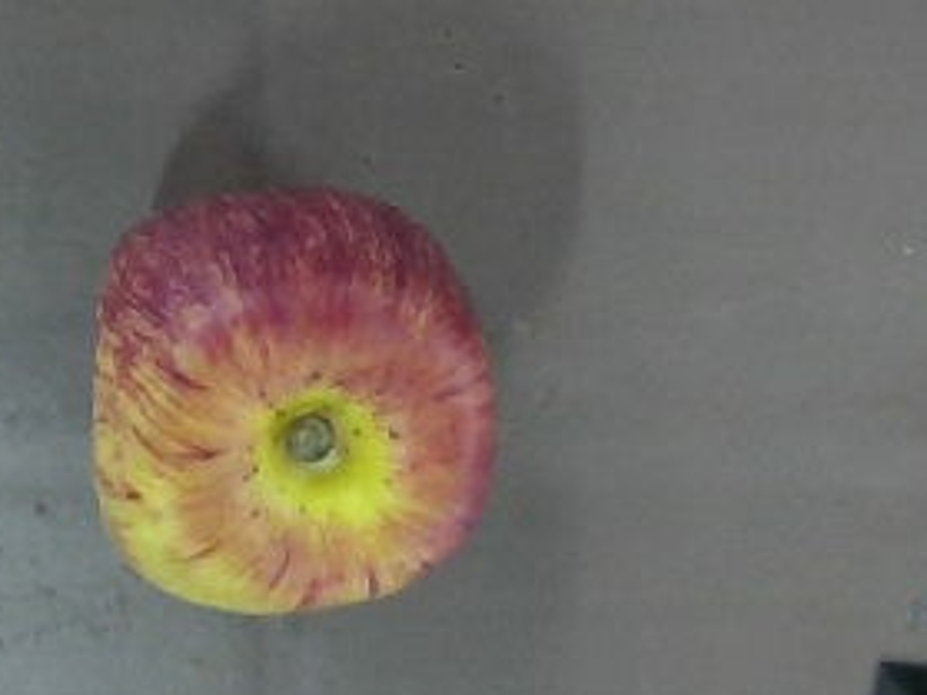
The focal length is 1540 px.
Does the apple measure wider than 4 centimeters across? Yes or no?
yes
